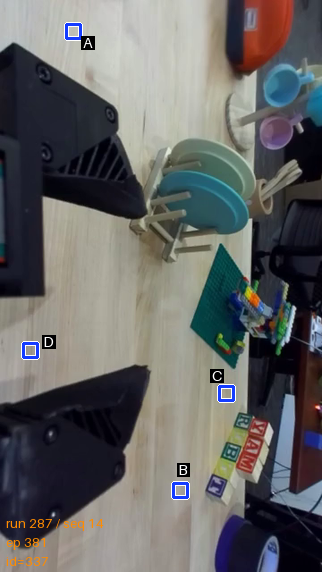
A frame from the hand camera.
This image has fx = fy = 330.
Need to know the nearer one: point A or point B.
Point A.
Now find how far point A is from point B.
58.4 cm.
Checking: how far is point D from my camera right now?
29.8 cm.
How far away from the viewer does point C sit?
57.4 cm.
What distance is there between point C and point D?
38.1 cm.
